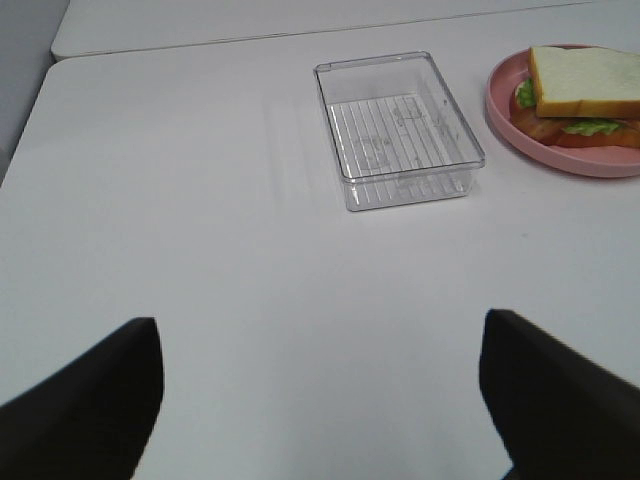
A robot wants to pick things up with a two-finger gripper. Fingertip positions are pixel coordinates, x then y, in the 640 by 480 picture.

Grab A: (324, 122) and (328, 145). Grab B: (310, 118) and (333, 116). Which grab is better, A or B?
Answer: B

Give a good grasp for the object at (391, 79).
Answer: [[423, 126], [480, 131]]

